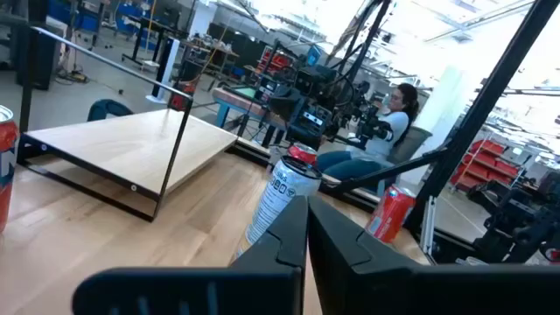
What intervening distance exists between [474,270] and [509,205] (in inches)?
30.36

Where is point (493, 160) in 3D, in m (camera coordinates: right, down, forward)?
(2.951, 0.007, 3.926)

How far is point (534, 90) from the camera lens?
361.6 cm

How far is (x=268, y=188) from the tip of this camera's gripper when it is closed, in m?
0.22

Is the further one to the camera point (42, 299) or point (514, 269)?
point (42, 299)

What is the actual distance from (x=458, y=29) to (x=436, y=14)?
35.8 cm

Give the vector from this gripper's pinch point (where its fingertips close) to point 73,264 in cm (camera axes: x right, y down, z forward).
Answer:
(-21.5, 8.3, 16.5)

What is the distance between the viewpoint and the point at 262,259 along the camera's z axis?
0.197 feet

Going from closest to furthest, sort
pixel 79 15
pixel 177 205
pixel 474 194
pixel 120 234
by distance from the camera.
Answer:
pixel 120 234 < pixel 177 205 < pixel 474 194 < pixel 79 15

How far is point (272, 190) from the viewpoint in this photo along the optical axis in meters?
0.32

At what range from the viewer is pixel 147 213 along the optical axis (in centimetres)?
38.9

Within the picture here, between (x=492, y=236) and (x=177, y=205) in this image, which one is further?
(x=492, y=236)

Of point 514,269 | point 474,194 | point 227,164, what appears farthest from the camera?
point 474,194

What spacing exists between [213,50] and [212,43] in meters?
0.13

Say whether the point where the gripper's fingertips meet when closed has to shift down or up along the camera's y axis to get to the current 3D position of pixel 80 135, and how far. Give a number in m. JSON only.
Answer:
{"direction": "up", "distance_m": 0.056}

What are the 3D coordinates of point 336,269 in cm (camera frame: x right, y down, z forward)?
(1.3, 2.7, 6.9)

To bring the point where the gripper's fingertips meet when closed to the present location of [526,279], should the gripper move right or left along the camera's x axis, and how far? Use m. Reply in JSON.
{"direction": "right", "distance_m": 0.021}

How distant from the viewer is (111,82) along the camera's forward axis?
3982 mm

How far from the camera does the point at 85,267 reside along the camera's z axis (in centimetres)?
27.7

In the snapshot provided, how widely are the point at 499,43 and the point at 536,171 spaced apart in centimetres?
173.4

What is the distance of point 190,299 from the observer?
36 mm

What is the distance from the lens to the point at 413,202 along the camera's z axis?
1.932 ft

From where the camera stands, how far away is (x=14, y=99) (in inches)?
94.82

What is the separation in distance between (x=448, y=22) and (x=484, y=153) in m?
1.88

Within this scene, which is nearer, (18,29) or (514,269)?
(514,269)

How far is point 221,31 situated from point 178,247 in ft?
14.46

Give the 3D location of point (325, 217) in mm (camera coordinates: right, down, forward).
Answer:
(13, 17, 84)
